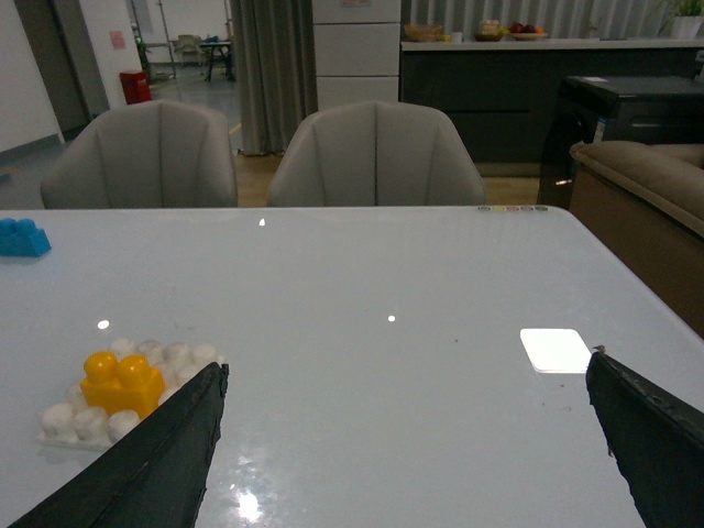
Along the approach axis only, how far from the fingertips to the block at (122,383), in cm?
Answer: roughly 20.8 centimeters
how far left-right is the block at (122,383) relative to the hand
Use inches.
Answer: left: 8.4 inches
